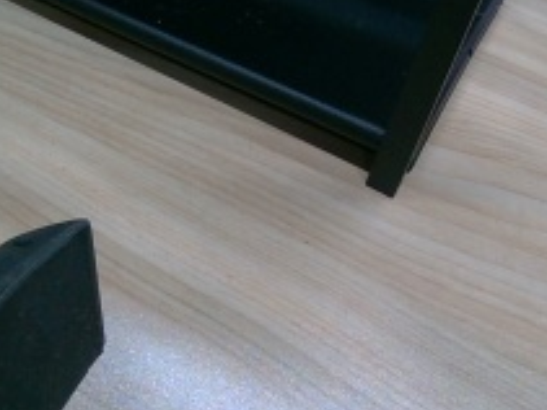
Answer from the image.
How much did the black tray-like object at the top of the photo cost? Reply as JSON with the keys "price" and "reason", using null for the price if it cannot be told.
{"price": null, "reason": "The photo does not show what the object cost."}
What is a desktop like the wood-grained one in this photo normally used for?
Working at and placing things on
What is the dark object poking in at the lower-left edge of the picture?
It looks like a finger of the gripper that the camera is mounted on.
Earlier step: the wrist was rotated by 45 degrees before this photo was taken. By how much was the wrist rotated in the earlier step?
45 degrees
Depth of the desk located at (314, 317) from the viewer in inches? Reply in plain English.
The z-distance from the camera to the desk located at (314, 317) is 6.3 inches.
